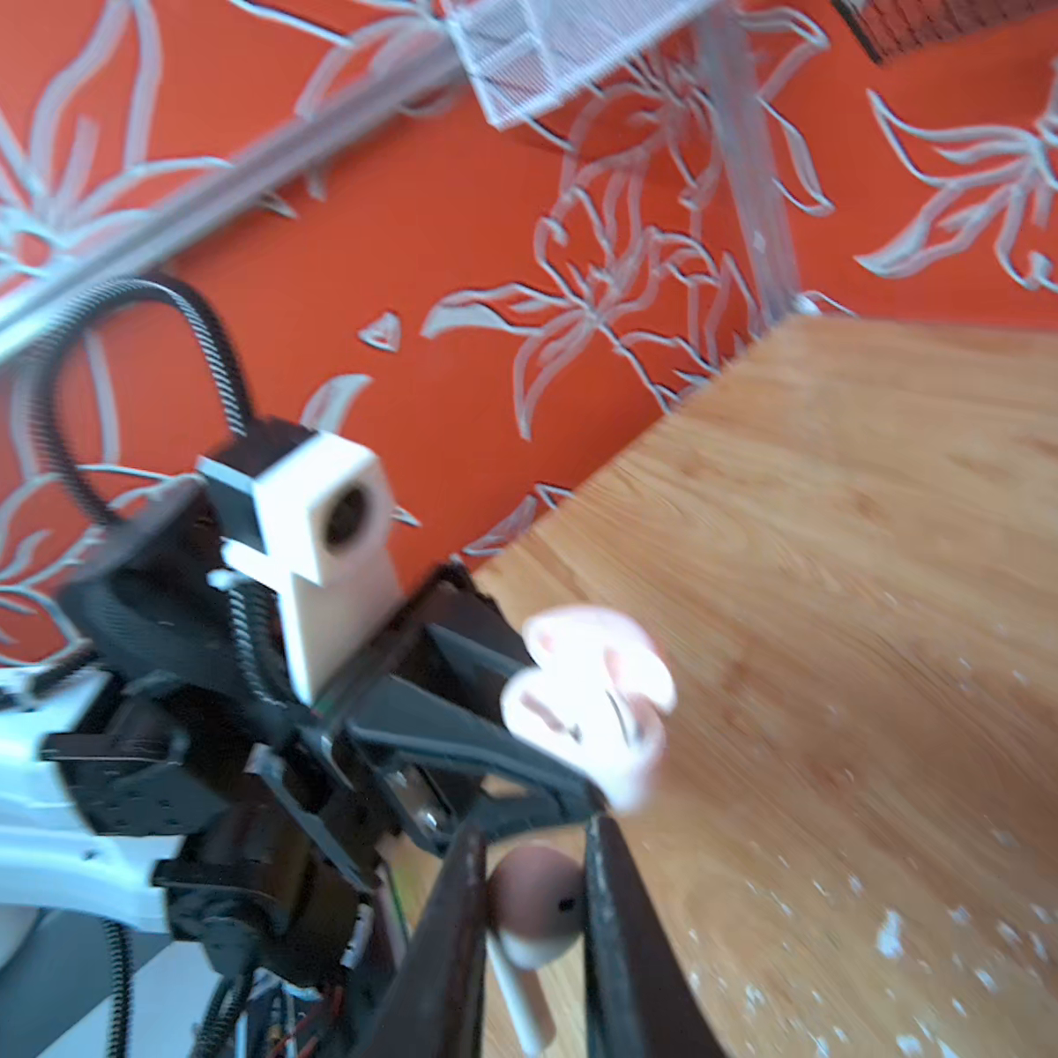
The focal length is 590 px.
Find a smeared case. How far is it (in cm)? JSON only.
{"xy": [592, 706], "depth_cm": 16.6}
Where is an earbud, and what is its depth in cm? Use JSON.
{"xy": [535, 903], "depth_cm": 8.8}
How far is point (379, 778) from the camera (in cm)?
19.5
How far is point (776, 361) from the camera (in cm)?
73.8
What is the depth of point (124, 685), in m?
0.282
